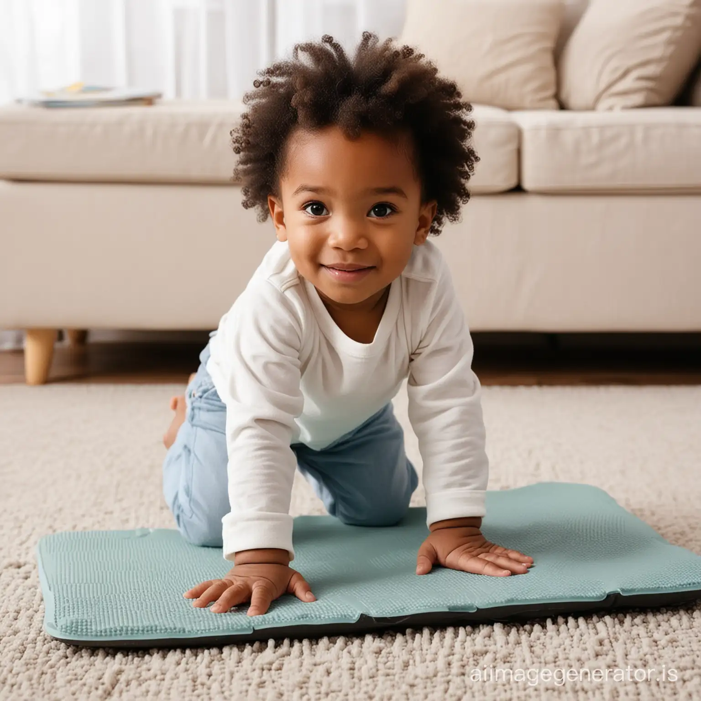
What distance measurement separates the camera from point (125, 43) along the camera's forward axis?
2459 mm

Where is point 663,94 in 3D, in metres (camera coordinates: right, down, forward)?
(0.67, -0.55, 2.00)

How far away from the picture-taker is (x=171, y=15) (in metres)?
2.46

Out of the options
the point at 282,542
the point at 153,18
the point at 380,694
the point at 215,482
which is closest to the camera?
the point at 380,694

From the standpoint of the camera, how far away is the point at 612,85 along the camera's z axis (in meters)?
2.03

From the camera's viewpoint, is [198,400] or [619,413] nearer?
[198,400]

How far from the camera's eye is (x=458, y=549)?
0.91 m

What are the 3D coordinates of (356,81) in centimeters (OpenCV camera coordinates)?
(1, -25, 86)

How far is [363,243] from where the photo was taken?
84 cm

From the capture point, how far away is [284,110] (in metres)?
0.89

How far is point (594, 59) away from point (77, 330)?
51.8 inches

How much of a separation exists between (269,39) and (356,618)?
204 cm

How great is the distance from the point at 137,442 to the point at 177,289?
0.41 metres

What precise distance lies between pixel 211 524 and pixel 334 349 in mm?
232

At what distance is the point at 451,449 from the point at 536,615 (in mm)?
191

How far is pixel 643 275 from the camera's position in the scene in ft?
5.76

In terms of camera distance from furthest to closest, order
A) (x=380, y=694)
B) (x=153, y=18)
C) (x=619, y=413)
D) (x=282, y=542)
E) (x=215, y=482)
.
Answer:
1. (x=153, y=18)
2. (x=619, y=413)
3. (x=215, y=482)
4. (x=282, y=542)
5. (x=380, y=694)

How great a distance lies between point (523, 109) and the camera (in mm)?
2137

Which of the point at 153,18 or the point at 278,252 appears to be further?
the point at 153,18

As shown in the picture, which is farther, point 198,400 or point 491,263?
point 491,263

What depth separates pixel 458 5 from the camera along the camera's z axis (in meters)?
2.19

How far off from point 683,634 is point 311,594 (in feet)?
1.05

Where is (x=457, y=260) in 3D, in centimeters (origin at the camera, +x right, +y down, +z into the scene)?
(20, -17, 175)
